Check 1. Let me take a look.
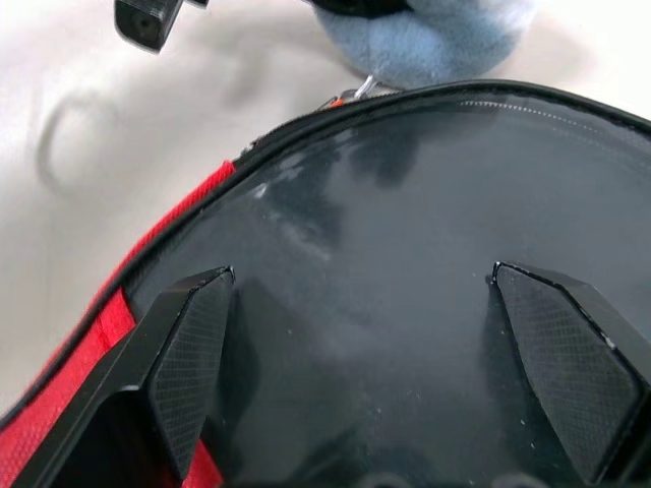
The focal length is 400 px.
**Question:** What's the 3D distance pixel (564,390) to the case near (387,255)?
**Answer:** roughly 5.1 cm

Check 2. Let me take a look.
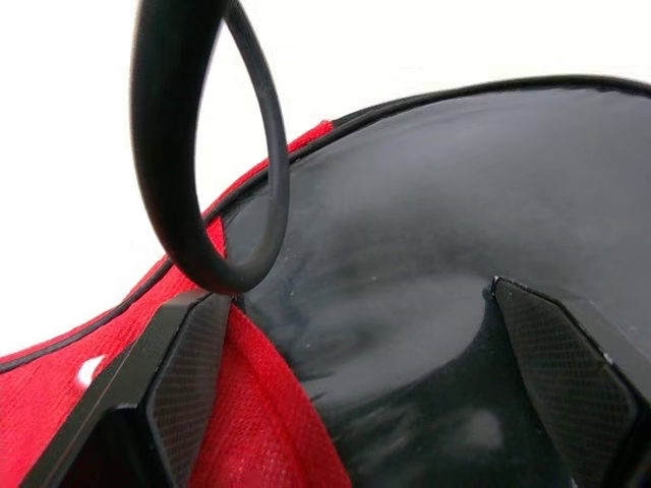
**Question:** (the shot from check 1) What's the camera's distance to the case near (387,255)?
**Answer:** roughly 10.9 cm

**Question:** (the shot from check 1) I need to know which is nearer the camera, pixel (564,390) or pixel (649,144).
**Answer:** pixel (564,390)

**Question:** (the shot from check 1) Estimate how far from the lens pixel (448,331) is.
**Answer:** roughly 10.0 cm

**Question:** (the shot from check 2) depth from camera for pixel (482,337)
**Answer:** roughly 9.8 cm

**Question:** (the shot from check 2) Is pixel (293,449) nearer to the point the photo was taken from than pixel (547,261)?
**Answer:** yes

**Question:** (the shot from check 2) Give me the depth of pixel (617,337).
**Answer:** roughly 6.7 cm

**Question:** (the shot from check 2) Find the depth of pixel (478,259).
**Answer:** roughly 10.6 cm

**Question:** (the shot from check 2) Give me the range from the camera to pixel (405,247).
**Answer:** roughly 10.8 cm

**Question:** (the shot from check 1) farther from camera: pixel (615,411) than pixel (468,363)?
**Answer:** no

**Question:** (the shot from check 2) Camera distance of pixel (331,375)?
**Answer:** roughly 9.5 cm

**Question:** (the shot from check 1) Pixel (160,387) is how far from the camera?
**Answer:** roughly 6.2 cm

